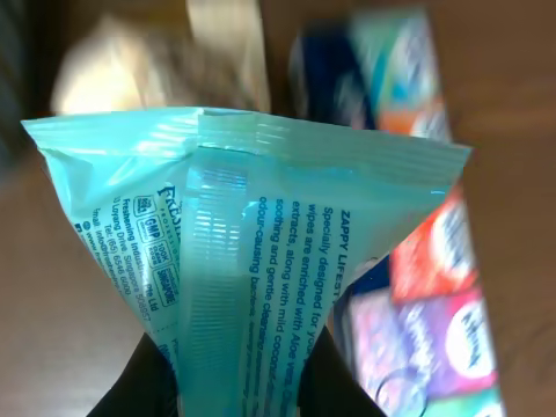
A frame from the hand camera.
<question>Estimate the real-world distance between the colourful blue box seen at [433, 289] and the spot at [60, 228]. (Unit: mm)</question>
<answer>I'd say 227 mm.</answer>
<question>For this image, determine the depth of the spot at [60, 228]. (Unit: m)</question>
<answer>0.233 m from the camera.</answer>
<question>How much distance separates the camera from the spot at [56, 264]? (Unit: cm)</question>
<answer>Around 22.9 cm.</answer>
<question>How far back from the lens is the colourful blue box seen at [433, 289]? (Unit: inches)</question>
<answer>The depth is 8.2 in.</answer>
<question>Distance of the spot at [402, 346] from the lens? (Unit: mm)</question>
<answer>Estimated at 202 mm.</answer>
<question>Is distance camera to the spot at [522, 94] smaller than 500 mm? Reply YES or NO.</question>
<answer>YES</answer>
